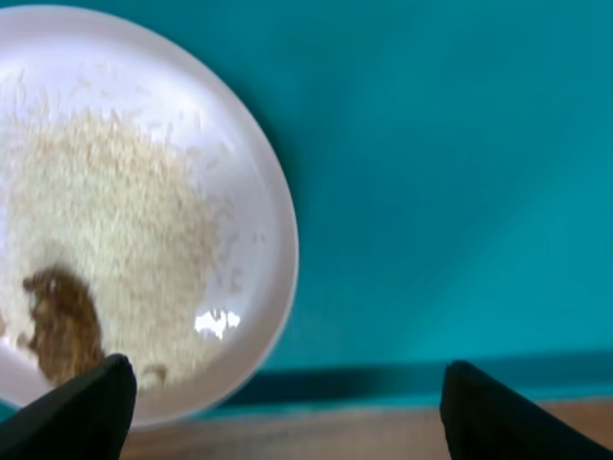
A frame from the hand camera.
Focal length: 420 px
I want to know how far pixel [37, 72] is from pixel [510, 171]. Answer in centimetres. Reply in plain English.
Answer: As the crow flies, pixel [37, 72] to pixel [510, 171] is 20.2 cm.
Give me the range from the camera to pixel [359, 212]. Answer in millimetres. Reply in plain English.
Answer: Pixel [359, 212] has a depth from the camera of 190 mm.
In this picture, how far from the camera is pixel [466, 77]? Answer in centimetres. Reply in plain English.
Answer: Pixel [466, 77] sits 17.4 cm from the camera.
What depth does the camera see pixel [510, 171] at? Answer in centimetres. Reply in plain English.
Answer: Looking through the camera, pixel [510, 171] is about 18.6 cm away.
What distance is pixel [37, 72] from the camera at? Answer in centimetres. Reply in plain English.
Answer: In camera coordinates, pixel [37, 72] has a depth of 16.0 cm.
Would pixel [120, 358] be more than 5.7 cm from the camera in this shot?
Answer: yes
